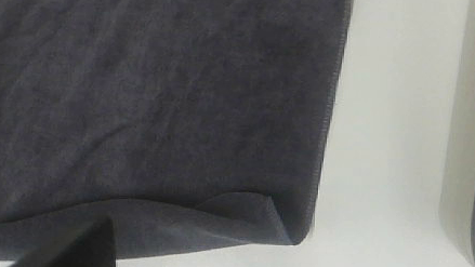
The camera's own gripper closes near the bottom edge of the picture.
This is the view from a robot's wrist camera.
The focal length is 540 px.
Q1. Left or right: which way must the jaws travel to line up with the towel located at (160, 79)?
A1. Left.

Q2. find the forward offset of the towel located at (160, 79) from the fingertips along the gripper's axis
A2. Around 35.7 centimeters.

